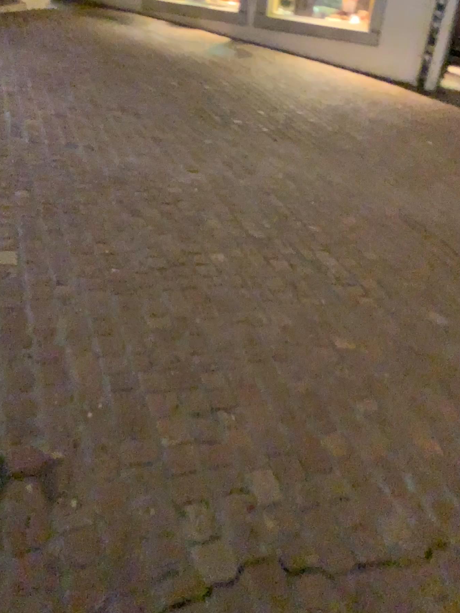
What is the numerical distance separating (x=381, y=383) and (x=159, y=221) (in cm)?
143

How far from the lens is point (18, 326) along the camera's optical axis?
191cm

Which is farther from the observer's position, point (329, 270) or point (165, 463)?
point (329, 270)

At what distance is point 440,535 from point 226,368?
863mm

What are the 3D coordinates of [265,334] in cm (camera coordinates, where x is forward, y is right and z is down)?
(220, 14, 11)

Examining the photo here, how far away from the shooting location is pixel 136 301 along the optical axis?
2.20 meters

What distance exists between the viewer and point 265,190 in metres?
3.54

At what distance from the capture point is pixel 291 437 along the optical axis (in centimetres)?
176

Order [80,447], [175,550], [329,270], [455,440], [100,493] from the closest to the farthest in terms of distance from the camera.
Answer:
[175,550], [100,493], [80,447], [455,440], [329,270]

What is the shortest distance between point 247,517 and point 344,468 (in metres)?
0.39

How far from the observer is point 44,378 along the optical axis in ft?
5.71

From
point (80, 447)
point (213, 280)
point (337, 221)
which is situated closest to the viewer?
point (80, 447)

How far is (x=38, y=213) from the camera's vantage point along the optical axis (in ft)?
8.68

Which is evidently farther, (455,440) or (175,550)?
(455,440)

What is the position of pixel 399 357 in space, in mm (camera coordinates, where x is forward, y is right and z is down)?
(2259, 708, 214)

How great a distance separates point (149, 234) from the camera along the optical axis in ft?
8.85

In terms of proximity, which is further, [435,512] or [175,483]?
[435,512]

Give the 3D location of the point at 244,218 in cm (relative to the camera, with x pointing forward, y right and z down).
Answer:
(310, 9, -50)

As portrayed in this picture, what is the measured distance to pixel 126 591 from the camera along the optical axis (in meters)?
1.25

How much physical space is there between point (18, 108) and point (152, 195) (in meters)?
1.57

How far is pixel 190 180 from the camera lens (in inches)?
135

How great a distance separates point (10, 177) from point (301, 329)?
1.81 m

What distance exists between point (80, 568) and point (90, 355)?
0.77m
